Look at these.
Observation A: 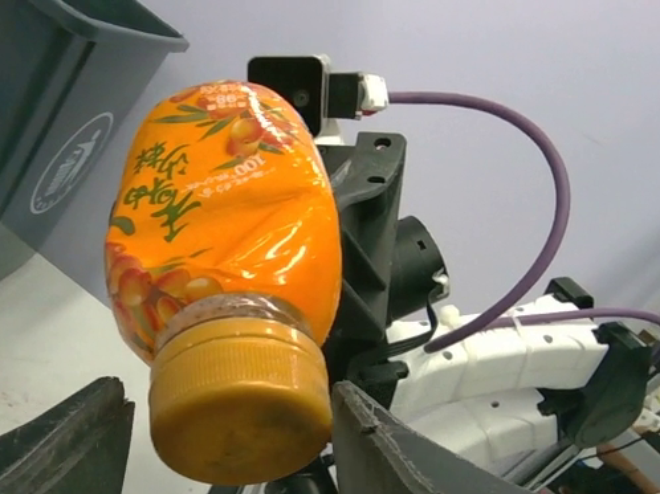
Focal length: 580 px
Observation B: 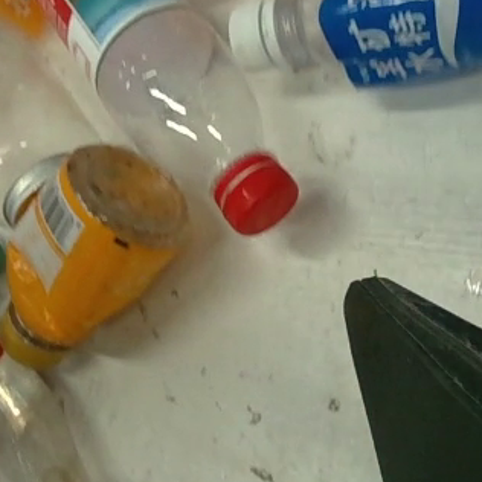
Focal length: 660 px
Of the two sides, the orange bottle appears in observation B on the left.
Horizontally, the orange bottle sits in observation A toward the left.
